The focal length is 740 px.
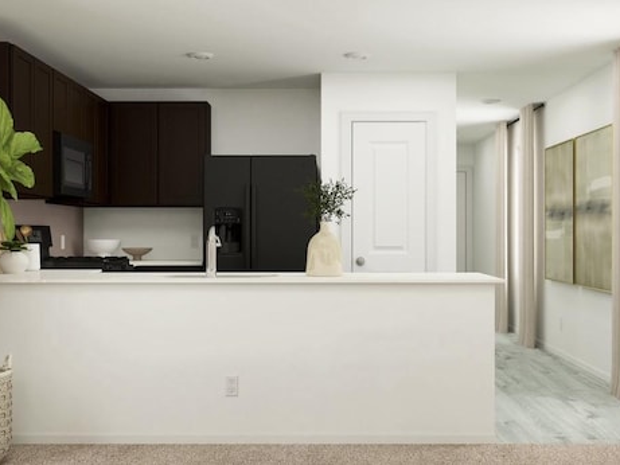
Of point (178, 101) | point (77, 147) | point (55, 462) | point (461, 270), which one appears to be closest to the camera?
point (55, 462)

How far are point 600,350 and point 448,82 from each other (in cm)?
249

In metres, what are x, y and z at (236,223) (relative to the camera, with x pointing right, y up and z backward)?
(-0.57, 0.07, -5.71)

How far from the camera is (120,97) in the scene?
21.9 ft

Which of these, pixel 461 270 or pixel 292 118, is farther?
pixel 461 270

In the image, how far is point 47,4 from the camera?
427 centimetres

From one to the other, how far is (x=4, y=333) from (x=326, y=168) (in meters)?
2.85

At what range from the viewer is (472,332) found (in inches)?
154

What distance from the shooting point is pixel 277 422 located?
155 inches

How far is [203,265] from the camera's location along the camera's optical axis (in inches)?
240

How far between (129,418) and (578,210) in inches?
167

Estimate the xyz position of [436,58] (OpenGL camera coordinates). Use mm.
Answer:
(936, 1289, -5442)

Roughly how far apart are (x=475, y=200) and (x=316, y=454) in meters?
7.42

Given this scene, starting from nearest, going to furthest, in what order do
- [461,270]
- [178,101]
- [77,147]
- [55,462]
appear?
[55,462] < [77,147] < [178,101] < [461,270]

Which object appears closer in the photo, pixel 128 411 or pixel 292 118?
pixel 128 411

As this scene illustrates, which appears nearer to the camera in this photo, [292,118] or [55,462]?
[55,462]

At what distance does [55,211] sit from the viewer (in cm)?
604

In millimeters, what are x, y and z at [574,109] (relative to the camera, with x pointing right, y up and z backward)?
(2345, 1089, -6483)

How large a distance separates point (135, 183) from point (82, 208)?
2.24 ft

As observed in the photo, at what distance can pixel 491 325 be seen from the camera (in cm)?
393

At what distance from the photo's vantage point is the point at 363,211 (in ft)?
19.5

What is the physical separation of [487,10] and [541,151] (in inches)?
142

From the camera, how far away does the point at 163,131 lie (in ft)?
20.9
